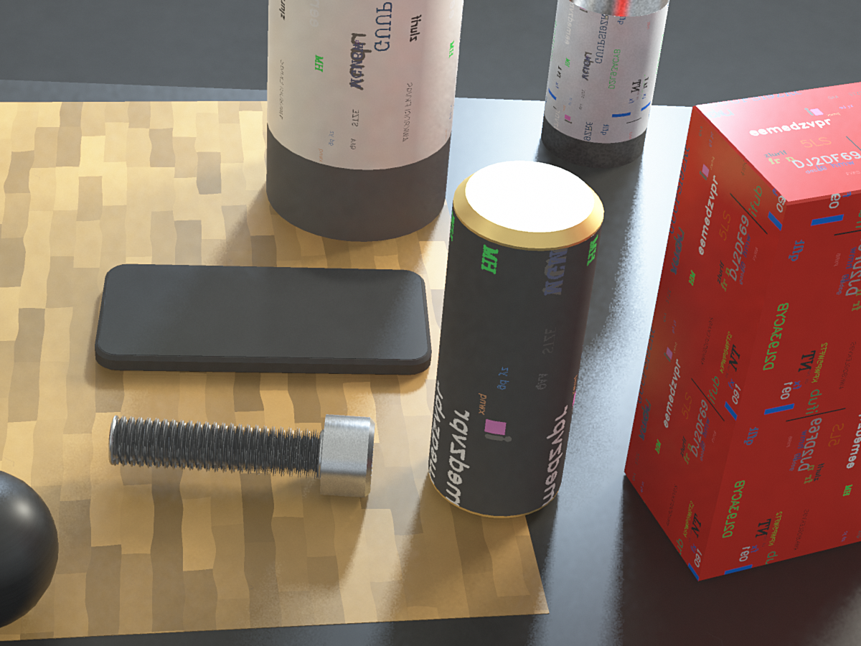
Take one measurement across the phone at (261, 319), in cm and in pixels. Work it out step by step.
Physical size ≈ 14.1 cm
Opposite edges: (99, 316), (428, 323)
Apparent size = √((428 - 99)² + (323 - 316)²) = 329 px
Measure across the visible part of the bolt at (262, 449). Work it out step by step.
Physical size ≈ 10.1 cm
Opposite edges: (109, 439), (372, 457)
Apparent size = √((372 - 109)² + (457 - 439)²) = 264 px
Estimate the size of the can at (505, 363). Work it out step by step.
Physical size ≈ 13.9 cm
Opposite edges: (484, 516), (534, 162)
Apparent size = √((534 - 484)² + (516 - 162)²) = 358 px
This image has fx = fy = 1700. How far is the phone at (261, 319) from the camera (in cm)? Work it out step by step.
Distance from the camera = focal length × physical size / apparent size = 1700 × 14.1 / 329 = 72.9 cm
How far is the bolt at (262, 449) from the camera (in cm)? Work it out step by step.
Distance from the camera = focal length × physical size / apparent size = 1700 × 10.1 / 264 = 65.0 cm
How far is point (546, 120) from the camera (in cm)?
87.4
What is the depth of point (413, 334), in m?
0.732
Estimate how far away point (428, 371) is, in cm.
72.6
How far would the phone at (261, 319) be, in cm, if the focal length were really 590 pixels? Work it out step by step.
Distance from the camera = focal length × physical size / apparent size = 590 × 14.1 / 329 = 25.3 cm
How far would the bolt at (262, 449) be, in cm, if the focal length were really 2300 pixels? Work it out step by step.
Distance from the camera = focal length × physical size / apparent size = 2300 × 10.1 / 264 = 88.0 cm
